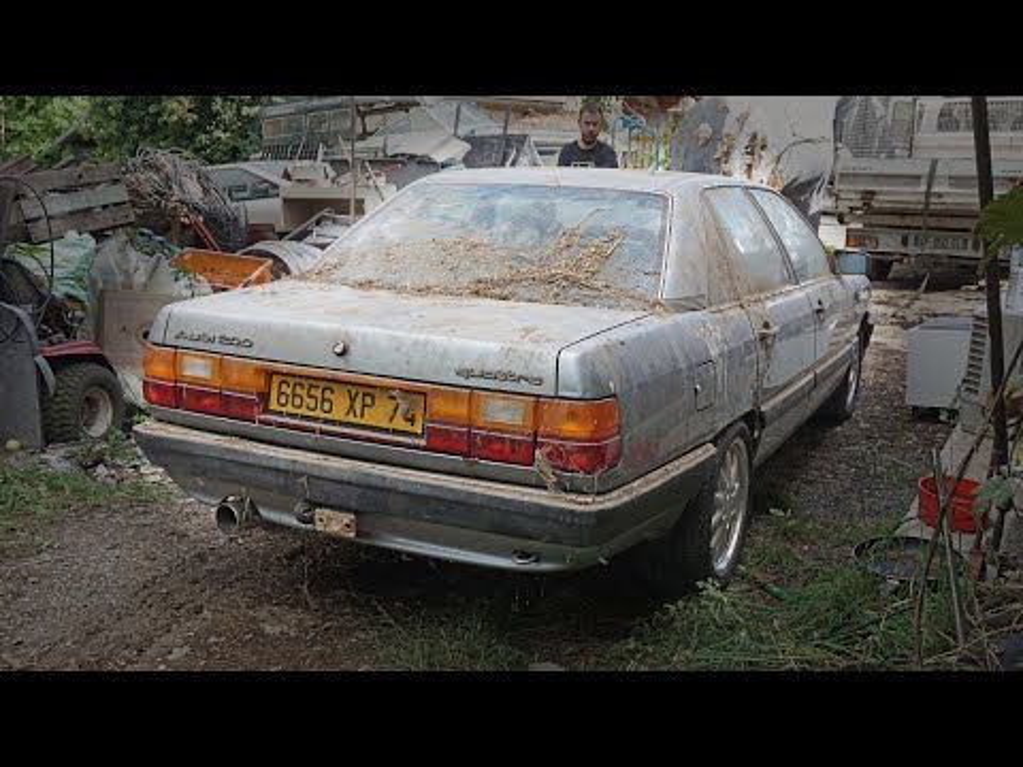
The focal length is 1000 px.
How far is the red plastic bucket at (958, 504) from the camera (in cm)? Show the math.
Edges: (917, 495), (978, 495)
True span ≈ 22.2 cm
Apparent span = 978 - 917 = 61 px
Depth = focal length · true span / apparent span = 1000 · 22.2 / 61 = 363.9 cm
